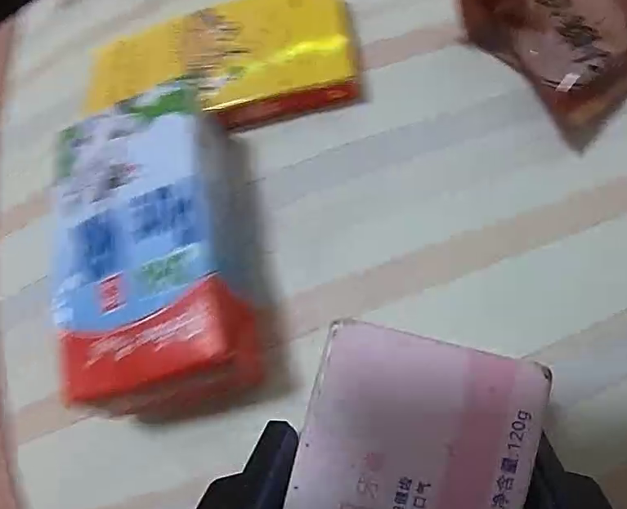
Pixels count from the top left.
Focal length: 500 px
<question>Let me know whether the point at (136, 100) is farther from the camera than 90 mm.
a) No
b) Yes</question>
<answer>b</answer>
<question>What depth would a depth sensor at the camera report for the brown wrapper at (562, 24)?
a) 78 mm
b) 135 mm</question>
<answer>b</answer>
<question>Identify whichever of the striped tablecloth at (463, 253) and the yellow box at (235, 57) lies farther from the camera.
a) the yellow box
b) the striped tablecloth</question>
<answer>a</answer>
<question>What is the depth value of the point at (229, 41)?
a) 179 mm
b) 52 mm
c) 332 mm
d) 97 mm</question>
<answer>a</answer>
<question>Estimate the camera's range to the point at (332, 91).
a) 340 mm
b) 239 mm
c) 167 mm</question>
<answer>c</answer>
